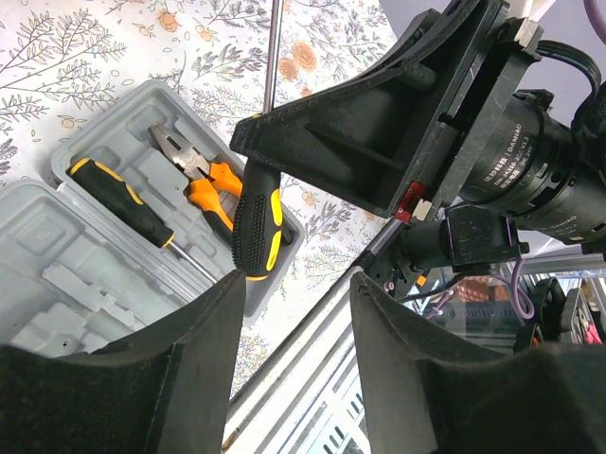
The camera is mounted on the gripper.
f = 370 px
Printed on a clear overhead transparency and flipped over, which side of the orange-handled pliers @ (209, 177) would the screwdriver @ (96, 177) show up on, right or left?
right
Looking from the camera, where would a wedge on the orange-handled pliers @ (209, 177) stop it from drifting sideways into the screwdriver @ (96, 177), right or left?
left
